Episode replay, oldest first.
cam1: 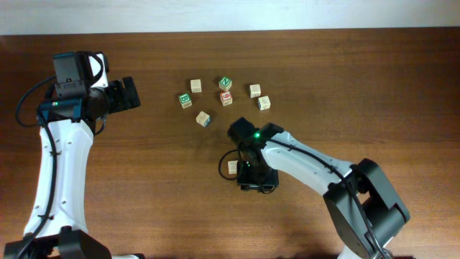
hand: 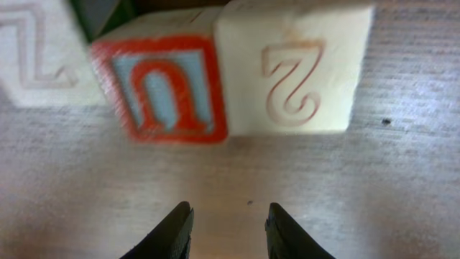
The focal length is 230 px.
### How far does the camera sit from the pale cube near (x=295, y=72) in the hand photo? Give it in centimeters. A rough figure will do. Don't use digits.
Five centimetres

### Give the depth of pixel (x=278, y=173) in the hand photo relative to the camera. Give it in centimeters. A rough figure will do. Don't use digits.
Eleven centimetres

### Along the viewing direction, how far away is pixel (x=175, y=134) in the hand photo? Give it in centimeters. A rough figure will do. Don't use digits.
Seven centimetres

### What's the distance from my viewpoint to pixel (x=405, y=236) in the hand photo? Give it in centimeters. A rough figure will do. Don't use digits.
Thirteen centimetres

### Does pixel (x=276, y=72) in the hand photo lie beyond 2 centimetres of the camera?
Yes

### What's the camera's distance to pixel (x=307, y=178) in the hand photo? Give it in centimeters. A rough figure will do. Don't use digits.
Eleven centimetres

